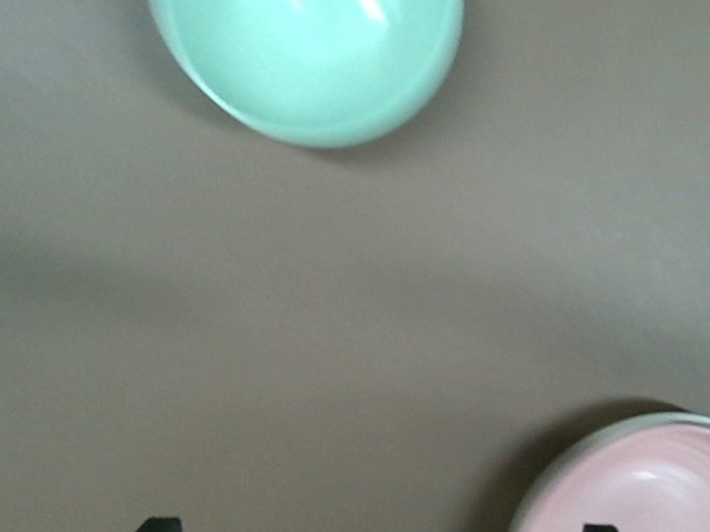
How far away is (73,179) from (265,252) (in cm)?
10.4

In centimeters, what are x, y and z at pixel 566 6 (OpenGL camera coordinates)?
(11.8, 14.5, -37.3)

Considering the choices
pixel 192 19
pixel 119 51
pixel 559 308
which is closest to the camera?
pixel 192 19

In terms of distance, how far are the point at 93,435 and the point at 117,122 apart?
0.17 meters

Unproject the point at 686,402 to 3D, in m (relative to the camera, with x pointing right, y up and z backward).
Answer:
(0.212, -0.087, -0.407)

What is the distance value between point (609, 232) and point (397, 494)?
20.4 centimetres

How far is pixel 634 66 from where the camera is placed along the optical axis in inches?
14.93

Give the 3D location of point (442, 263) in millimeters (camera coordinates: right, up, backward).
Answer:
(51, 1, -387)

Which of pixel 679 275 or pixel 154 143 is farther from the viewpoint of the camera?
pixel 679 275

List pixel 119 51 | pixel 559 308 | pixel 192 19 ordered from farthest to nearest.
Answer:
pixel 559 308 > pixel 119 51 > pixel 192 19

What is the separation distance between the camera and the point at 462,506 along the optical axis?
408 millimetres

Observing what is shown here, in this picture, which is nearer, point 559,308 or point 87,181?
point 87,181

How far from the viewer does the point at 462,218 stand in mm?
385

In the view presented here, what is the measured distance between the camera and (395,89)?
0.34 meters

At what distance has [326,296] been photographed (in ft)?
1.26

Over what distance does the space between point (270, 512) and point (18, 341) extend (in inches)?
6.64

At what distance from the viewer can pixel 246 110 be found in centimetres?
32.8

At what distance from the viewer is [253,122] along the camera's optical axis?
320mm

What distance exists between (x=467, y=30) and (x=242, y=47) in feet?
0.40

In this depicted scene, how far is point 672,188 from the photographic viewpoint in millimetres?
390

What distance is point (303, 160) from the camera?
37.5 centimetres

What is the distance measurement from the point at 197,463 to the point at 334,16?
0.26 m
